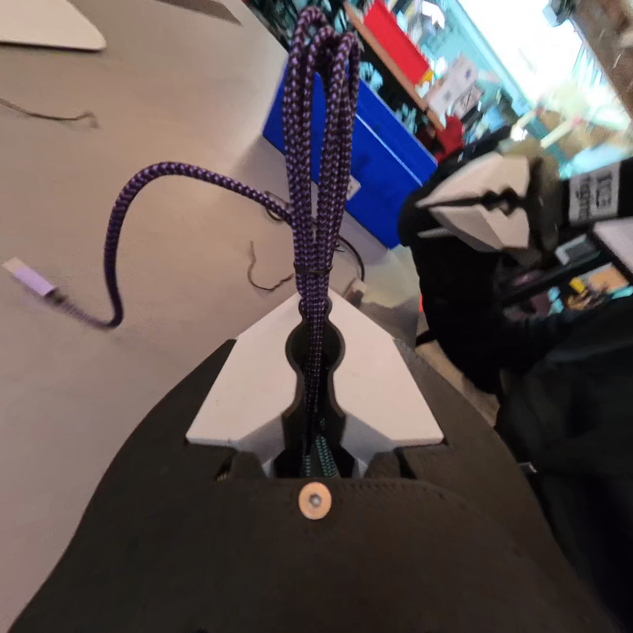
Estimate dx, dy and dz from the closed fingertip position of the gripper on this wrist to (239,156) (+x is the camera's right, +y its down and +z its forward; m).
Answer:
(-0.093, -0.177, 0.168)

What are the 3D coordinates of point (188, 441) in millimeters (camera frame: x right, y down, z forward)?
(-30, 30, 63)

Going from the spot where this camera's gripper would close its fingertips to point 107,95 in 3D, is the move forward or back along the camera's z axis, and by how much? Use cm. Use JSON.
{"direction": "forward", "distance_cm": 9.0}

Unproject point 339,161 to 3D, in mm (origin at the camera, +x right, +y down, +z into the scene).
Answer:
(8, -53, 91)

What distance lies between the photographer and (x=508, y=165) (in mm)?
168

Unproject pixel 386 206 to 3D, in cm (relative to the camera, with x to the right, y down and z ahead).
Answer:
(10.5, -16.3, 39.5)

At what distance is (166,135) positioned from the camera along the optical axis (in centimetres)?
26.3

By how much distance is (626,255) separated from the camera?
44.6 cm

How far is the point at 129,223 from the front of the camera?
0.653 feet

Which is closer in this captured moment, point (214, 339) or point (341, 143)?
point (341, 143)

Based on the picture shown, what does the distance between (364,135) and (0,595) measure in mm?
446

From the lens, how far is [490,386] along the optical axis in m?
0.386

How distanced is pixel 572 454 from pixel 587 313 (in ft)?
0.683

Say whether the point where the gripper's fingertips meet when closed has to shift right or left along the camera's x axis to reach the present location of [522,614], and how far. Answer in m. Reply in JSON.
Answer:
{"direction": "right", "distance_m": 0.029}

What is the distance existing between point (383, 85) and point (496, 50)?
17.098 feet

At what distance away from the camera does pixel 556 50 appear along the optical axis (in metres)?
4.514

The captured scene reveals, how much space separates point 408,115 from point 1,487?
83.39 inches

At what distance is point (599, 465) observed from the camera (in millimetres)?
199

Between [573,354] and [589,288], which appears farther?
[589,288]

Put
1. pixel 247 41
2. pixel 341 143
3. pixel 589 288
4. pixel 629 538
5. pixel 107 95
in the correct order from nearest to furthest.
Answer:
pixel 341 143 < pixel 629 538 < pixel 107 95 < pixel 247 41 < pixel 589 288

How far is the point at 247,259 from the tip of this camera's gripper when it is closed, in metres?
0.127

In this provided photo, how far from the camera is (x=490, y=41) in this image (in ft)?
15.047

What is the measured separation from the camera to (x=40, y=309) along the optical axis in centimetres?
14.6

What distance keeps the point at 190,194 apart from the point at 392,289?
11.15 inches

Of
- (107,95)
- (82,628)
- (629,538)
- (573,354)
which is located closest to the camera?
(82,628)

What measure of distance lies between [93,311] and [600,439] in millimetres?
379
